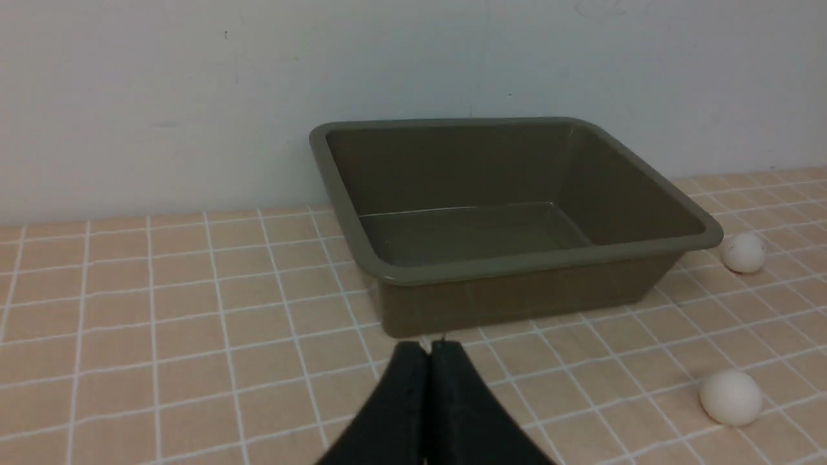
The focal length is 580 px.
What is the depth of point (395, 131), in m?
0.543
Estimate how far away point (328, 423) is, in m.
0.380
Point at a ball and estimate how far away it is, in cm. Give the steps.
Position in the image: (731, 391)
Opposite edges: (731, 369), (731, 425)
Size in the image = 425 - 369 = 56 px
Actual size ≈ 3.8 cm
Distance = focal length · actual size / size in the image = 580 · 3.8 / 56 = 39.4 cm
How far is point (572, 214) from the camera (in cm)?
61.8
